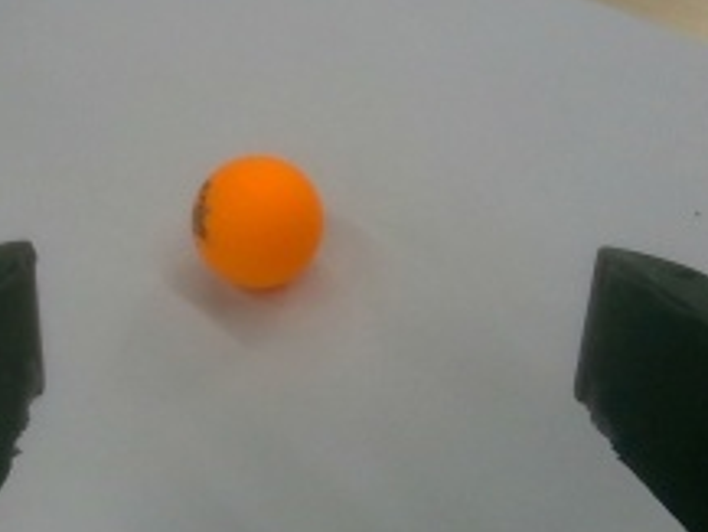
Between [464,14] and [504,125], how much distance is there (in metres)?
0.084

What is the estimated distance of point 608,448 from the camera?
20.6cm

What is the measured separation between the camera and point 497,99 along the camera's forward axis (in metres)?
0.304

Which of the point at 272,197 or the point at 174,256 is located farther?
the point at 174,256

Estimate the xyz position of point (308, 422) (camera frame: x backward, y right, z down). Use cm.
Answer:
(-20.0, -1.3, 4.3)

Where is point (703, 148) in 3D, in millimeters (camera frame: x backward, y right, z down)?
(-294, 132, -46)

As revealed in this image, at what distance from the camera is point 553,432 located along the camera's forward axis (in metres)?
0.207

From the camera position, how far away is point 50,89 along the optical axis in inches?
11.11

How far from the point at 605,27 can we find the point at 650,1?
0.204 ft

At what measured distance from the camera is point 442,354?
0.219m

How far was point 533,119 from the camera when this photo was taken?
0.974 feet

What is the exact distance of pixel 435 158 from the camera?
276 millimetres

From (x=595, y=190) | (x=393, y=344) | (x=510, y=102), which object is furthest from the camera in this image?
(x=510, y=102)

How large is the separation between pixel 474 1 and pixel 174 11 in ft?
0.481

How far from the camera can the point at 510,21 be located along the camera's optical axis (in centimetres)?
34.3

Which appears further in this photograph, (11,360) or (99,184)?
(99,184)

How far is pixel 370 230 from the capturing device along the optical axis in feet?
0.816

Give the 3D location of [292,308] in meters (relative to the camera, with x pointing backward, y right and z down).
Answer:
(-0.224, -0.020, 0.013)

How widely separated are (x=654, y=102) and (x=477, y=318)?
145mm

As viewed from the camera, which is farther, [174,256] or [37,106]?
[37,106]

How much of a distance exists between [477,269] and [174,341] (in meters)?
0.101

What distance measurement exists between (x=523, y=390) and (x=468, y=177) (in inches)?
3.47

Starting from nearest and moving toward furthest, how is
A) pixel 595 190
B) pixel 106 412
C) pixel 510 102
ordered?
pixel 106 412
pixel 595 190
pixel 510 102
